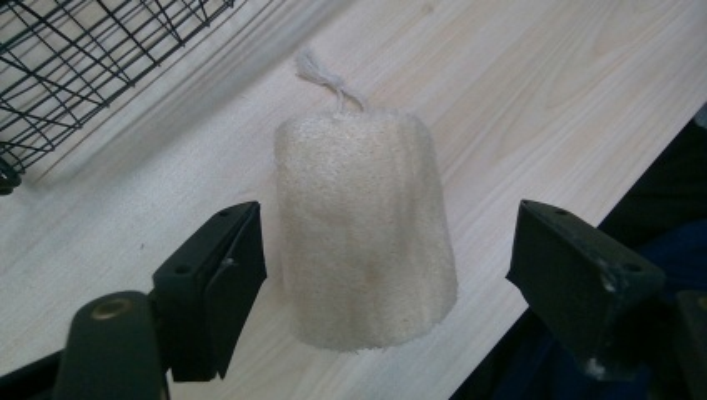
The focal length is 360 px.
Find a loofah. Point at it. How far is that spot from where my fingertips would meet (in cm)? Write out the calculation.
Where the fingertips would meet: at (384, 224), depth ≈ 11.4 cm
Loofah: at (369, 272), depth ≈ 11.5 cm
Ahead = object depth − fingertip depth = 11.5 − 11.4 = 0.1 cm
Right of the fingertips ≈ -0.5 cm
Down from the fingertips ≈ 1.5 cm
Total distance = √(ahead² + right² + down²) = √(0.1² + (-0.5)² + 1.5²) = 1.6 cm
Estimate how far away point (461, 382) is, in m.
0.191
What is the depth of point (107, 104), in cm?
14.3
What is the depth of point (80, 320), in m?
0.060
